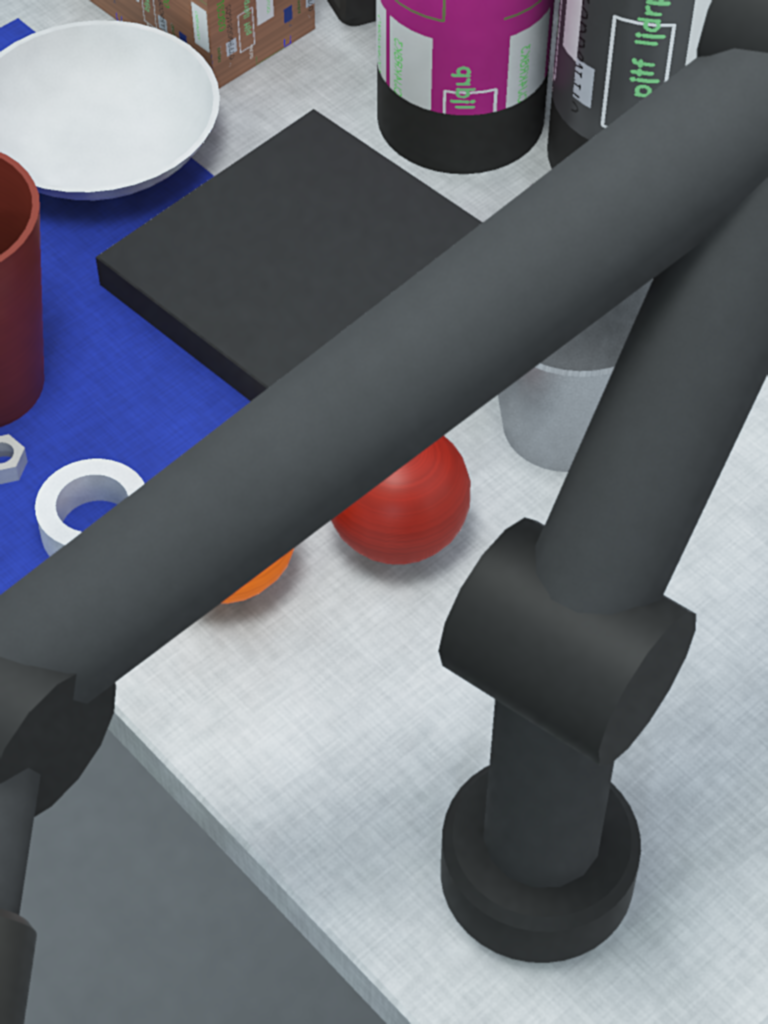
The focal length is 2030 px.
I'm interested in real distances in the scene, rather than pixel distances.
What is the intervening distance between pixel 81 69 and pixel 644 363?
544 mm

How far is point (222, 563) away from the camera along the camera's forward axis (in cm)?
61.4

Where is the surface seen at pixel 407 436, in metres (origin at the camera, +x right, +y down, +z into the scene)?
(0.007, -0.022, 0.604)

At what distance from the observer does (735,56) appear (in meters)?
0.577

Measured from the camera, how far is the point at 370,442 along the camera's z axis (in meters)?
0.602

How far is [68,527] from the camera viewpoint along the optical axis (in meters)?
0.878

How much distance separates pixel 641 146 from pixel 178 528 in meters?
0.176

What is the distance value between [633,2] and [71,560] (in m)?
0.440

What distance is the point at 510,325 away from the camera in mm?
591

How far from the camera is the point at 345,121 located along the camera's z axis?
1064 millimetres

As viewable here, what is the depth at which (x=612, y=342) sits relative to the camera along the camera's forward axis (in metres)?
0.926

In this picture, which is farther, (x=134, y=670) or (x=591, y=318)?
(x=134, y=670)

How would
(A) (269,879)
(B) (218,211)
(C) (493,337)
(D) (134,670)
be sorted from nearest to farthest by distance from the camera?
(C) (493,337) < (A) (269,879) < (D) (134,670) < (B) (218,211)

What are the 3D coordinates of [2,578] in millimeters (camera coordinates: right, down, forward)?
(-166, 29, 885)

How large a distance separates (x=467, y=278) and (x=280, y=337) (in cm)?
35.7

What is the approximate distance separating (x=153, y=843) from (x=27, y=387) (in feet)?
3.146

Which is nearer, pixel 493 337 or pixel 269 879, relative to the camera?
pixel 493 337

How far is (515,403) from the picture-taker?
0.892 m

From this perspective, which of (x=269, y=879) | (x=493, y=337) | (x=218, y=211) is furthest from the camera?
(x=218, y=211)

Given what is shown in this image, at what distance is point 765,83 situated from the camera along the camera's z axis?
0.572 m

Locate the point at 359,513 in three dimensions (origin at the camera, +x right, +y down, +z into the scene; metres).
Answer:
(-0.010, 0.001, 0.854)

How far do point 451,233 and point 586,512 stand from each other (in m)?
0.378
